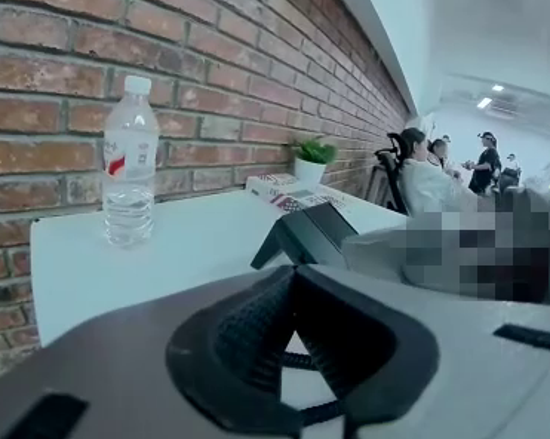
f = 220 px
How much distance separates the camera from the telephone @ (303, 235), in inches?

The depth is 10.5 in.

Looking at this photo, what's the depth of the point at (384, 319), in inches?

Depth: 2.5 in.

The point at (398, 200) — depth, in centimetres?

It's 115.2 cm away.

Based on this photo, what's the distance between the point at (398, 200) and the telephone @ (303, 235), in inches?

Estimated: 43.4 in.

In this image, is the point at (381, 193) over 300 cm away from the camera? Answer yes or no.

no

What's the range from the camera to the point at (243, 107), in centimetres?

It's 49.0 cm away.

